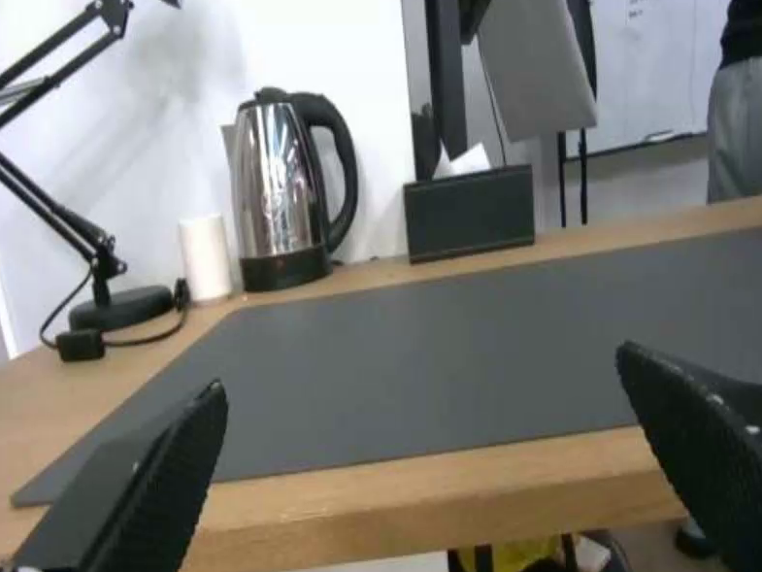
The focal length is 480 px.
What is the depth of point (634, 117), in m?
2.550
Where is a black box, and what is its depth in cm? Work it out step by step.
Pixel: (478, 213)
Opposite edges: (407, 224), (533, 203)
Apparent span = sqrt((533 - 407)**2 + (224 - 203)**2) = 128 px
Actual span ~ 19.7 cm
Distance from the camera = focal length * actual span / apparent span = 480 * 19.7 / 128 = 73.9 cm
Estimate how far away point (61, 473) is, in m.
0.286
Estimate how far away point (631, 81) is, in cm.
251.0
